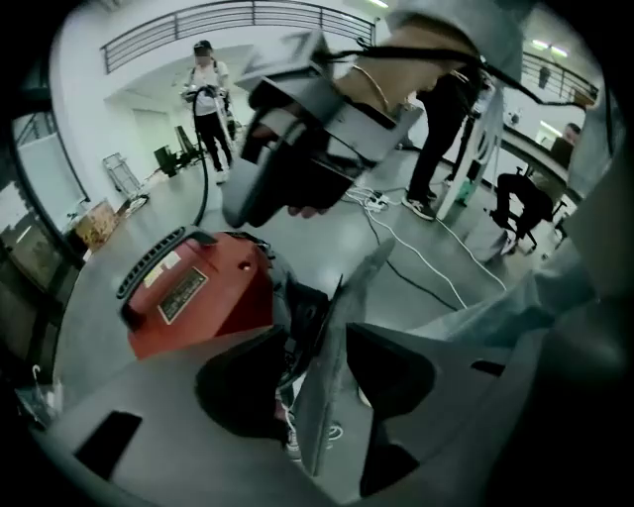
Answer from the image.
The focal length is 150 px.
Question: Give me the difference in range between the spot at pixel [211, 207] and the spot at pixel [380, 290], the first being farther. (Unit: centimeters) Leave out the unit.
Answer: 52

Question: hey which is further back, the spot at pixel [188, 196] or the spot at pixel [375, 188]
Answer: spot at pixel [188, 196]

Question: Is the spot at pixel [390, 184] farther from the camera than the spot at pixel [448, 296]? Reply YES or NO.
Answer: YES

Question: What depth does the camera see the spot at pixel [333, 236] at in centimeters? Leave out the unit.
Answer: 82

